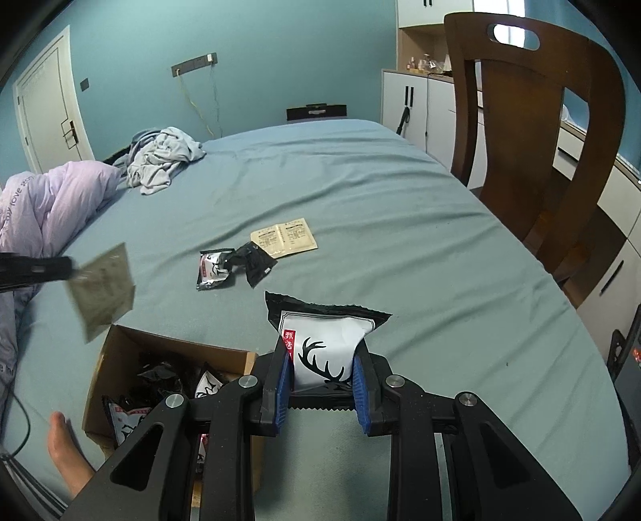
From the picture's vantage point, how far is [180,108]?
125.4 centimetres

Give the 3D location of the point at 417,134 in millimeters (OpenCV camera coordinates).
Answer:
(608, -862, 1290)

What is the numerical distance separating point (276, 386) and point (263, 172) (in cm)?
55.3

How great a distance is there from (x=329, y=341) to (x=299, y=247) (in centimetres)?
27.3

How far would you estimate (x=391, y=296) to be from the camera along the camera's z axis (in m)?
0.297

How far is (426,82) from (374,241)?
1340 mm

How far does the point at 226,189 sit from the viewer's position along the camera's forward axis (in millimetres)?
502

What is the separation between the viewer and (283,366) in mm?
87

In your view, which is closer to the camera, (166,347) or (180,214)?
(166,347)

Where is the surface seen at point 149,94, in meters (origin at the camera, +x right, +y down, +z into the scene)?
(-1.221, -1.270, 1.087)

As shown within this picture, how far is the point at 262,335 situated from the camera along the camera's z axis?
0.890 ft

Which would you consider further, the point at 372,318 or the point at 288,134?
the point at 288,134

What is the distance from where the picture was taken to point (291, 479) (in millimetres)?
165

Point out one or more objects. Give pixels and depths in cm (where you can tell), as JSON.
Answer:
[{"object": "lilac duvet", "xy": [52, 200]}, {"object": "bed", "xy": [401, 209], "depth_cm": 41.6}, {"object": "thin beige sachet", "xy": [102, 287]}, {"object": "wooden chair", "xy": [541, 132]}, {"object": "open cardboard box", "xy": [120, 361], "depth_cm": 18.9}]

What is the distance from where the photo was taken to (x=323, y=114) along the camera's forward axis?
1454mm

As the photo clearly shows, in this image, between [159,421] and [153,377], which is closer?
[159,421]

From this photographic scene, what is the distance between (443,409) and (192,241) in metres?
0.428

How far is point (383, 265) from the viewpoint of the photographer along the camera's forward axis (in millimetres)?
331
